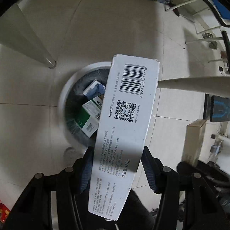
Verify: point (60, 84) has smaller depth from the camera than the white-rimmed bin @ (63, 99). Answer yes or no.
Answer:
no
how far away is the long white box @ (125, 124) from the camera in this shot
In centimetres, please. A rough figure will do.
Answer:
approximately 10cm
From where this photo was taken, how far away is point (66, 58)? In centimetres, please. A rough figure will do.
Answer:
approximately 44cm
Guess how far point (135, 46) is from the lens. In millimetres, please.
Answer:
approximately 518mm
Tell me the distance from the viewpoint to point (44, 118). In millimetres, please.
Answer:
approximately 456mm
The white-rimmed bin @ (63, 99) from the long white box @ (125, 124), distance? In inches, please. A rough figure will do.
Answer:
approximately 9in
